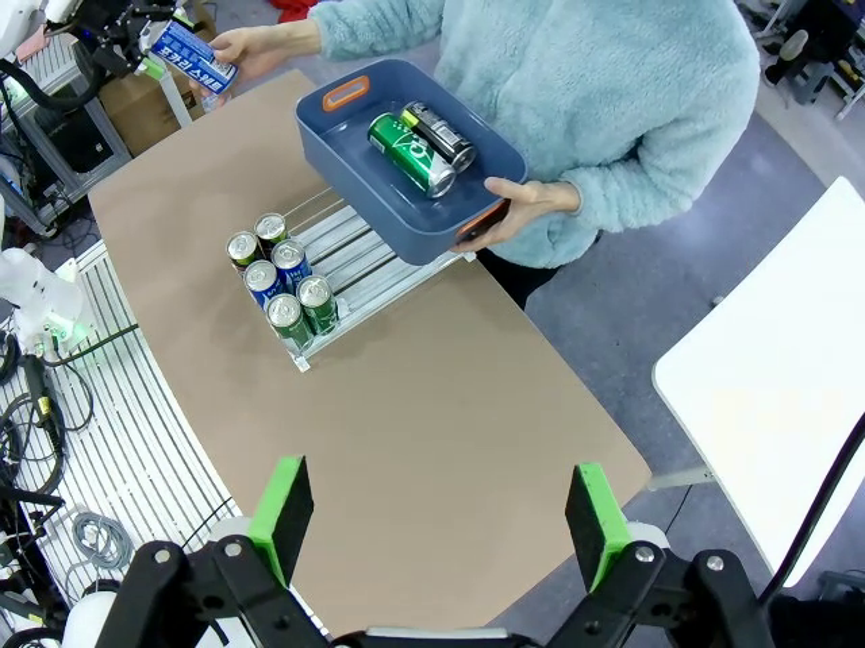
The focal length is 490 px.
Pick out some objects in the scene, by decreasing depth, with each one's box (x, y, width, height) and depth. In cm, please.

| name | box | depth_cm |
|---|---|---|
| cardboard box | [99, 3, 116, 154] | 168.6 |
| white wire rack | [285, 189, 189, 182] | 86.4 |
| white wire rack | [16, 242, 225, 361] | 84.9 |
| white table | [653, 178, 212, 408] | 84.6 |
| gray coiled cable | [64, 512, 70, 79] | 78.1 |
| blue soda can | [272, 239, 40, 54] | 71.4 |
| blue soda can | [243, 261, 41, 48] | 69.9 |
| green soda can | [296, 275, 42, 60] | 69.9 |
| green soda can | [266, 294, 49, 58] | 68.6 |
| black soda can | [400, 101, 76, 72] | 61.3 |
| green soda can | [368, 113, 89, 85] | 60.5 |
| blue soda can | [147, 20, 91, 74] | 48.8 |

